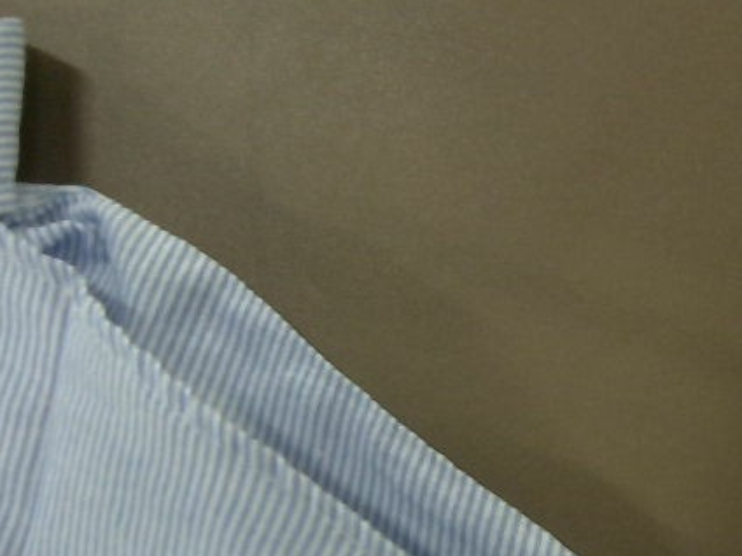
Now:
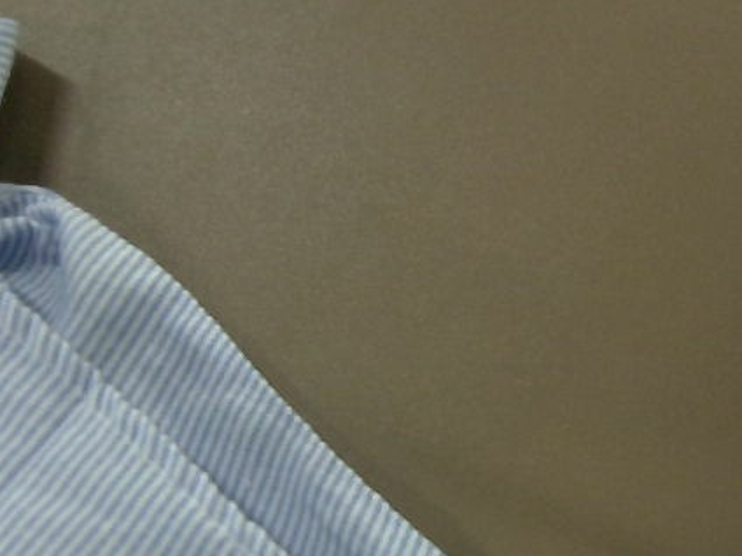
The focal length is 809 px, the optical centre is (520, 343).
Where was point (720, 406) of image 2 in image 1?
out of view
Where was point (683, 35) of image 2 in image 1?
out of view
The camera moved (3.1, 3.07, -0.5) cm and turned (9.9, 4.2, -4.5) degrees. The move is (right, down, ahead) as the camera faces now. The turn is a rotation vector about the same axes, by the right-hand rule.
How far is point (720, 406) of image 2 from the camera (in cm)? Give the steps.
In image 1: out of view, so can't triangulate
Depth ≈ 16.6 cm
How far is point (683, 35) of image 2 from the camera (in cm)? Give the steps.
In image 1: out of view, so can't triangulate
Depth ≈ 18.8 cm
